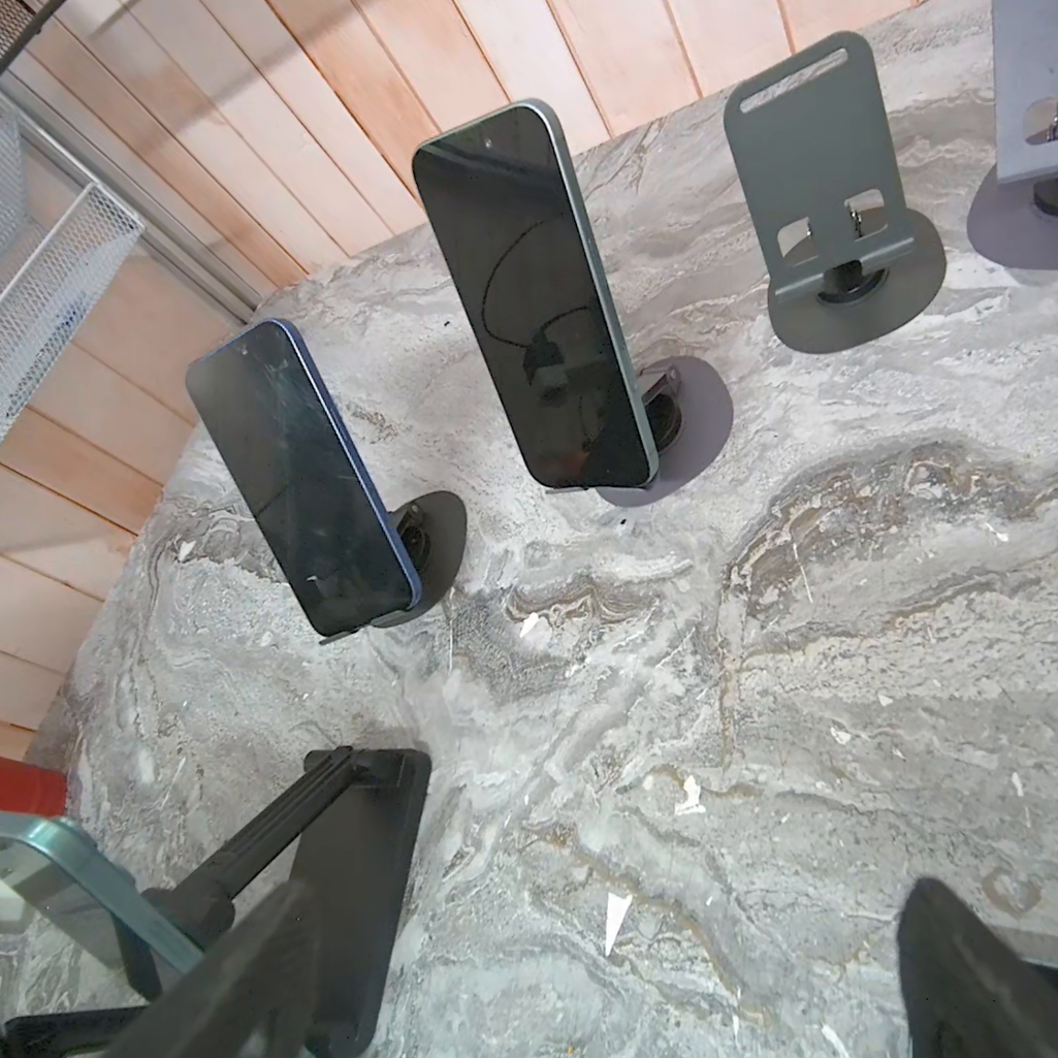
If the centre marker had to be moved to sit on the blue-edged phone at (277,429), should the marker go left or right? Answer in JSON. -> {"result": "left"}
After turning this image 90 degrees to the right, is the blue-edged phone in the bottom or top half? Answer in JSON. -> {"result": "top"}
